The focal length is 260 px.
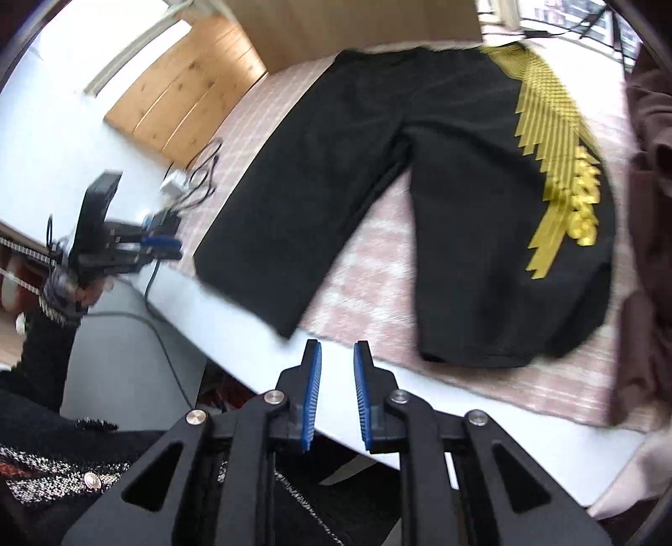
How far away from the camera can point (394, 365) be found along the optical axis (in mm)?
196

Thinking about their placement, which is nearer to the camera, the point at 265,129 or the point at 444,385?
the point at 444,385

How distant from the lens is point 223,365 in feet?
0.910

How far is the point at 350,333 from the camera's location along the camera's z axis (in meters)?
0.222

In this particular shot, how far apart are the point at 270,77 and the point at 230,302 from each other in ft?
1.771

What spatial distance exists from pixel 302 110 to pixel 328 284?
0.977 ft

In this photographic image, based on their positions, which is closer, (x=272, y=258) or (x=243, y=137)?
(x=272, y=258)

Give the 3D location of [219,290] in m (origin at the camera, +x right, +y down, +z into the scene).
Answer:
(-0.153, 0.014, 0.312)

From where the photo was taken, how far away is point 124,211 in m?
0.431

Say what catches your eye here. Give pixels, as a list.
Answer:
- full yellow graphic (559, 168)

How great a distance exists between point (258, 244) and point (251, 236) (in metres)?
0.019

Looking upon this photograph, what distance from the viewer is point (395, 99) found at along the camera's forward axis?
266mm

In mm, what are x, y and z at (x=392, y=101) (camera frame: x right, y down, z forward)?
(70, -229, 269)

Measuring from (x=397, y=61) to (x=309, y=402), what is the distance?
0.447 m

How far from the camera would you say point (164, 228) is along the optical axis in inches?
16.35

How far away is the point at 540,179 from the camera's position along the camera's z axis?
0.156 metres

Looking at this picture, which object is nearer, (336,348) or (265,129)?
(336,348)

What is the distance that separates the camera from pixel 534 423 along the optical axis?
0.129 m
